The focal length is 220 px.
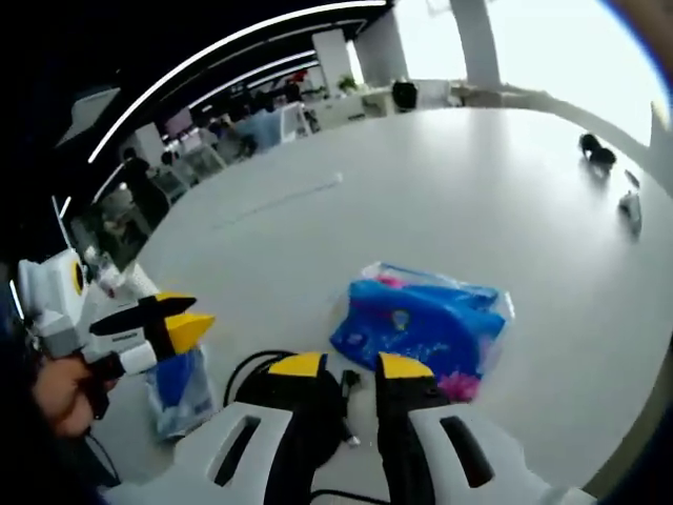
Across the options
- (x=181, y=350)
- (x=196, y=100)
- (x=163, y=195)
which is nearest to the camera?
(x=181, y=350)

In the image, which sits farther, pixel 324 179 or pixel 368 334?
pixel 324 179

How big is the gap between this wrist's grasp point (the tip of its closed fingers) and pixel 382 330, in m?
0.054

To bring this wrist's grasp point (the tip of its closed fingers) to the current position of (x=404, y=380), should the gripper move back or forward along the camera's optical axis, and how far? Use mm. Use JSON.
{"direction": "back", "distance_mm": 47}

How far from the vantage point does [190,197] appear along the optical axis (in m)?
0.755

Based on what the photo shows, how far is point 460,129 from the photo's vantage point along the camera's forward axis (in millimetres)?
550

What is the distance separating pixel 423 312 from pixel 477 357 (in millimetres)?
58

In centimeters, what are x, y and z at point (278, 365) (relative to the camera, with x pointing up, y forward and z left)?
(-5.0, 9.0, 3.2)

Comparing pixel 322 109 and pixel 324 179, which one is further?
pixel 322 109

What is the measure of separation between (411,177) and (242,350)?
37.6 cm

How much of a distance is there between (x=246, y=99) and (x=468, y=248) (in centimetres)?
340.3

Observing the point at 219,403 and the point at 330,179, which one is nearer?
the point at 219,403

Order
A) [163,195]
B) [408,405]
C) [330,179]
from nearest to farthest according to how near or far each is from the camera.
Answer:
[408,405]
[330,179]
[163,195]

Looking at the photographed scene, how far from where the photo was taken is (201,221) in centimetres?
49.6

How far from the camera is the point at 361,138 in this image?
630 millimetres

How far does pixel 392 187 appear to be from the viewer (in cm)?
36.1

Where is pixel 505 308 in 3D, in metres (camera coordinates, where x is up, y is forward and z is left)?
(-0.050, 0.168, -0.150)

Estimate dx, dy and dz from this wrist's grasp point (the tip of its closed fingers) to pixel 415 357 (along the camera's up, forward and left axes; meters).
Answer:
(-0.024, 0.029, -0.043)

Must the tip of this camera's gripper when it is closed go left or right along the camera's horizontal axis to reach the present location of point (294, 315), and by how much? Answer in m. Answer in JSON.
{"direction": "left", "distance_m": 0.067}

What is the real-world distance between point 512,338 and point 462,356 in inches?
2.34

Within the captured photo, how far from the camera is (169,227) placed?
0.575 meters

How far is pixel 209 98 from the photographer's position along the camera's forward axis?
10.977 ft

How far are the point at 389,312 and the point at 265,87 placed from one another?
6.209 meters

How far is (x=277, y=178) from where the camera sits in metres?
0.543

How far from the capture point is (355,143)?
1.951 ft

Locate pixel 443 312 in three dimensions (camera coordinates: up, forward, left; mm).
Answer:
(-44, 157, -74)

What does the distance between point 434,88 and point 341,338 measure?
2.450m
